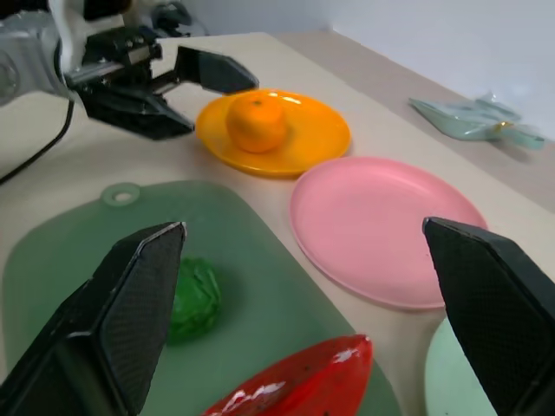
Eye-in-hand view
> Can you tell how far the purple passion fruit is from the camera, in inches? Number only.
no purple passion fruit visible
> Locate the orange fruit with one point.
(256, 121)
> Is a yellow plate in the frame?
yes
